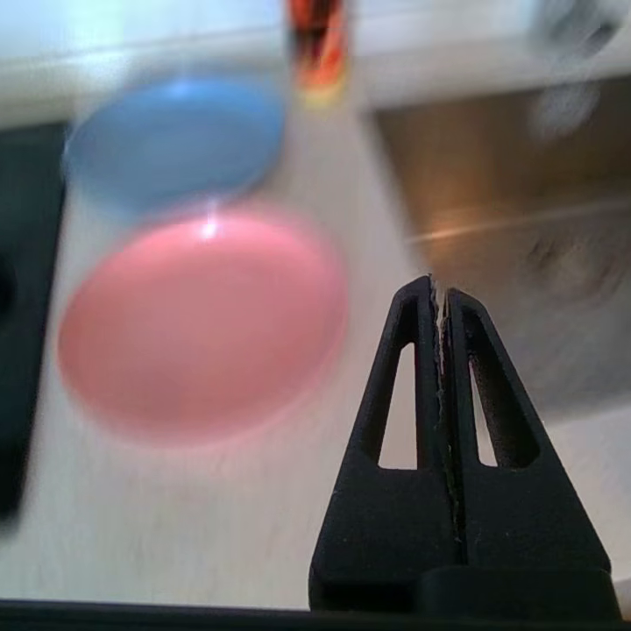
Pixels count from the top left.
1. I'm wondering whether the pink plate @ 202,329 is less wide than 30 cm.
yes
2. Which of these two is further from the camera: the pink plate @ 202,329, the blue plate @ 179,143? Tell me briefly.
The blue plate sits farther back.
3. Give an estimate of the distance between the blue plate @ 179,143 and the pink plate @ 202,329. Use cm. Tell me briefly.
Estimated: 23.3 cm.
